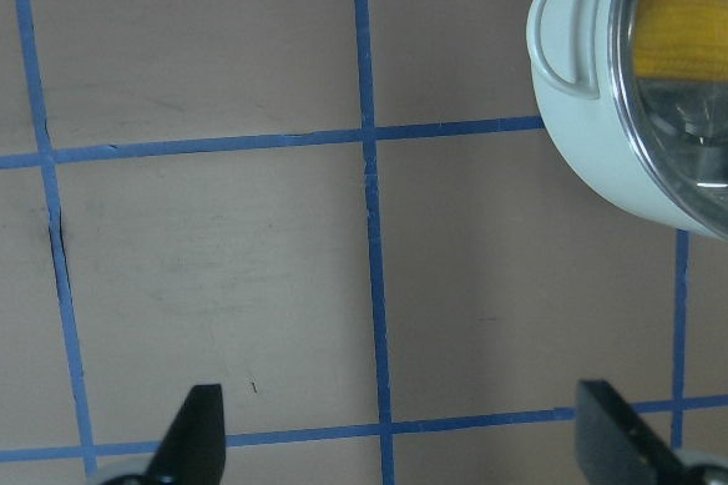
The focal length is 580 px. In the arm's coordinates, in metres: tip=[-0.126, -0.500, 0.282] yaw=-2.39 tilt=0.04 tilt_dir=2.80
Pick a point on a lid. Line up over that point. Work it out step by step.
Lid: at (677, 11)
Spot straight below the gripper: (360, 212)
Gap right in the image ≈ 0.181 m
Gap up in the image ≈ 0.132 m
Image right, in the arm's axes = (cos(yaw), sin(yaw)) = (cos(-2.39), sin(-2.39)) = (-0.731, -0.683)
Image up, in the arm's axes = (-sin(yaw), cos(yaw)) = (0.683, -0.731)
Move = gap right × image right + gap up × image up = 0.181 × (-0.731, -0.683) + 0.132 × (0.683, -0.731) = (-0.042, -0.220) m
Goal = tip + move = (-0.126, -0.500) + (-0.042, -0.220) = (-0.168, -0.720) m
Distance to move = √((-0.042)² + (-0.220)²) = 0.224 m
Lined up already (within 0.02 m)? 0.224 ≥ 0.02, so no
